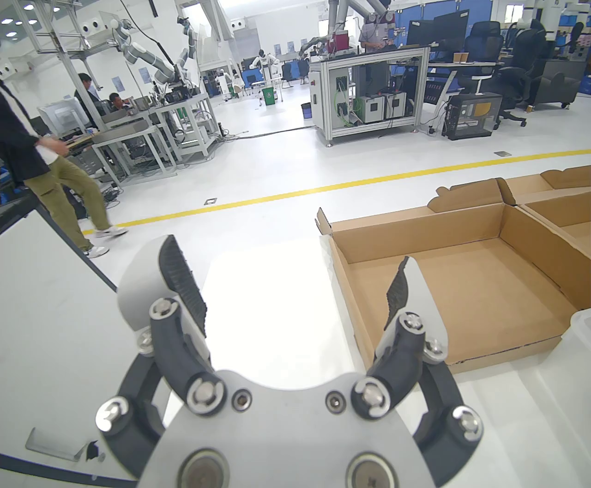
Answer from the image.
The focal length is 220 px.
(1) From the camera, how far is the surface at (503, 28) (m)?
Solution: 2.339 m
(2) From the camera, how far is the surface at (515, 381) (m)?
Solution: 0.222 m
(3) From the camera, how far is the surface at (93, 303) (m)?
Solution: 0.470 m
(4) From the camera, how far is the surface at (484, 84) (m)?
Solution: 2.444 m
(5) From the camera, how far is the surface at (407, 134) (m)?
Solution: 2.783 m
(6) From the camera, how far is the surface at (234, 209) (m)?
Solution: 2.111 m
